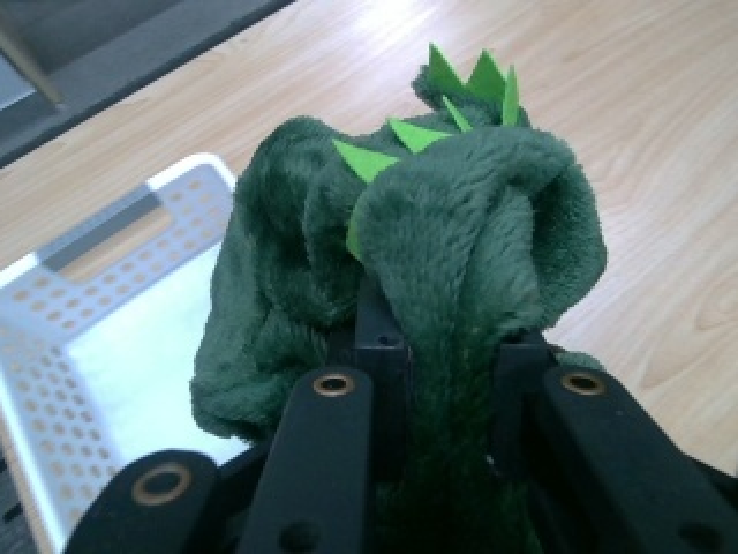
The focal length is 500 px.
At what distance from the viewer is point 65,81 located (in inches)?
52.78

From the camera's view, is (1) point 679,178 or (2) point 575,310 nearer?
(2) point 575,310

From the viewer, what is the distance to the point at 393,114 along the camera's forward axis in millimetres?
422

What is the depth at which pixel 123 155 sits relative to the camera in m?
0.437

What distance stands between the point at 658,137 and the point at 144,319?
0.412 m

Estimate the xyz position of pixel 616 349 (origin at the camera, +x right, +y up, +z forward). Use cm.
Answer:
(15.9, -4.7, 31.6)

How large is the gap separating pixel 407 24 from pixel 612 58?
0.186 meters

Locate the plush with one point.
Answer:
(432,243)

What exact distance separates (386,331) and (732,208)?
0.375 m

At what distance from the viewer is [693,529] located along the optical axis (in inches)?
1.85

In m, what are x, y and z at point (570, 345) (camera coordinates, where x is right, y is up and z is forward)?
(0.131, -0.044, 0.321)

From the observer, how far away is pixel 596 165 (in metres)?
0.379

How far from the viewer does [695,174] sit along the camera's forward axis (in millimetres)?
366

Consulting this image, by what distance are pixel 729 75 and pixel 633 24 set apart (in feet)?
0.305

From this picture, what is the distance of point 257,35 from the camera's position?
486mm

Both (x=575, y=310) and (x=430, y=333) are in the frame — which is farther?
(x=575, y=310)

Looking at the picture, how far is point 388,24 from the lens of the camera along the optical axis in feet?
1.552

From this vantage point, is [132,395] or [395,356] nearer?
[395,356]
